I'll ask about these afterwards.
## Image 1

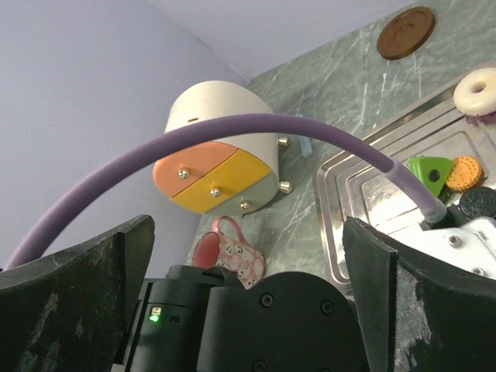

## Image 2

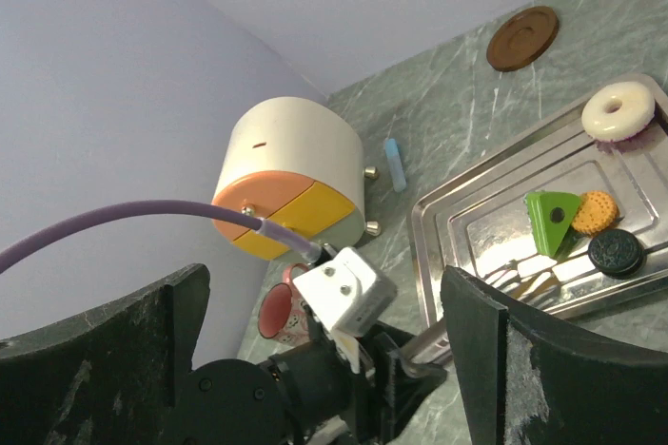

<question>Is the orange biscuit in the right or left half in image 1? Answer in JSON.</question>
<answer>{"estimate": "right"}</answer>
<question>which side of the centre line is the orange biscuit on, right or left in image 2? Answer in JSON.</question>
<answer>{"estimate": "right"}</answer>
